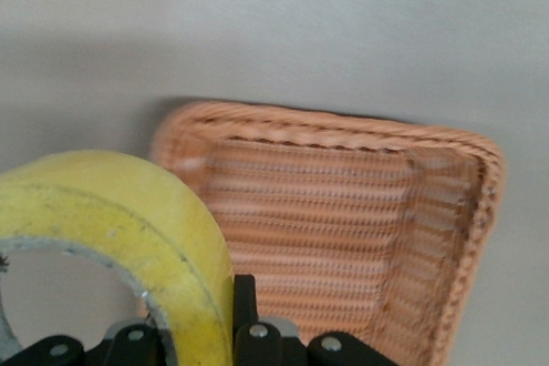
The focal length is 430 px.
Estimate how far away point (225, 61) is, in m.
0.32
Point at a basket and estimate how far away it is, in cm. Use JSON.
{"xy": [358, 219], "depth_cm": 35.9}
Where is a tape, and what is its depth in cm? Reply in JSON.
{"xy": [109, 207], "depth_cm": 11.0}
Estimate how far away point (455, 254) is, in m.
0.32
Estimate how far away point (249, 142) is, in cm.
33.3
